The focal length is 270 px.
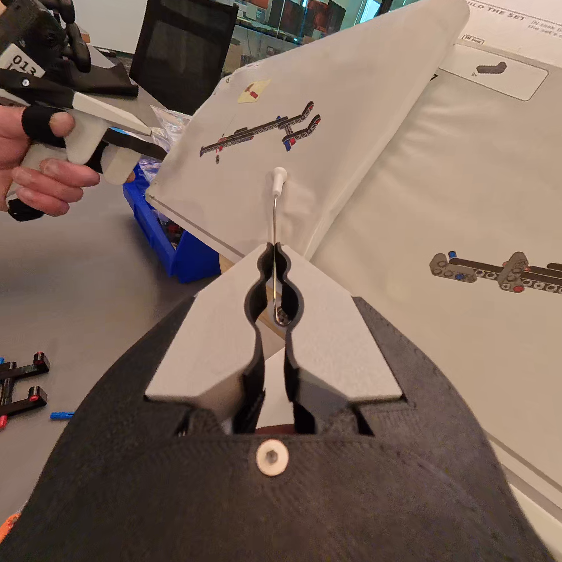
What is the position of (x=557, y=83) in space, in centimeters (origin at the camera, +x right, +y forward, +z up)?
(15.2, 14.8, 10.9)

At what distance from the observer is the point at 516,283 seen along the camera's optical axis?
0.14 m

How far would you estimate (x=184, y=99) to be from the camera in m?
0.94

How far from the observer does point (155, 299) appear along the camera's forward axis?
0.34 meters

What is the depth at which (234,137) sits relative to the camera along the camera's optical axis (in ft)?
0.68

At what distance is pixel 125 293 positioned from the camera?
0.33m

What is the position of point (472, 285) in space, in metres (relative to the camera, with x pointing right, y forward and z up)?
(0.097, 0.139, -0.002)

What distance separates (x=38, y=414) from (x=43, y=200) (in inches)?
7.73

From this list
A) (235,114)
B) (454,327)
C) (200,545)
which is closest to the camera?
(200,545)

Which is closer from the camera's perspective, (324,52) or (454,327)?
(454,327)

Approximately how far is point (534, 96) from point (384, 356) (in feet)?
0.60

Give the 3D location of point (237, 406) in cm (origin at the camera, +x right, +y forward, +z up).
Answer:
(-1.2, 7.3, -3.3)

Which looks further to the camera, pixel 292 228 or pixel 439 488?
pixel 292 228

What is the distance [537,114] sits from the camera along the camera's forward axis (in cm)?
14.7

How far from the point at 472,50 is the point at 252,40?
18.947ft

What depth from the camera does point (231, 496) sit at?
0.150 feet

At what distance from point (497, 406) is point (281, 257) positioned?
0.394ft

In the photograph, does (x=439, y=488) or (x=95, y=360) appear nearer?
(x=439, y=488)

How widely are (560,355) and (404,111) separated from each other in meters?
0.14

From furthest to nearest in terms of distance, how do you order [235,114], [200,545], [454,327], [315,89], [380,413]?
[235,114], [315,89], [454,327], [380,413], [200,545]

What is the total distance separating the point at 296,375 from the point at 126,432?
0.04 meters

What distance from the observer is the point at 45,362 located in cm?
24.1

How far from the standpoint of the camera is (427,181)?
0.15m
